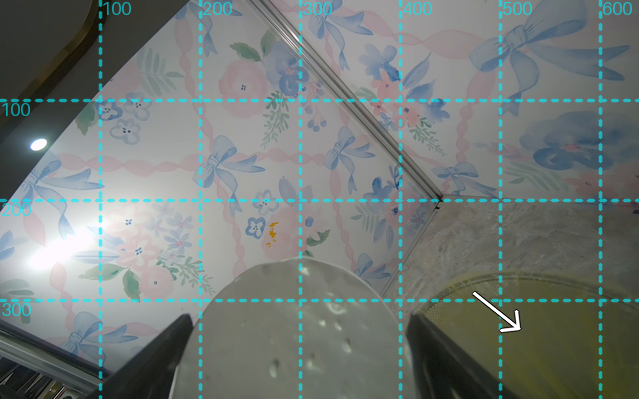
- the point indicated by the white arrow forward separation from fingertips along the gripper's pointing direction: 106 mm
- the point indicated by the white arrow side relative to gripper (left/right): right
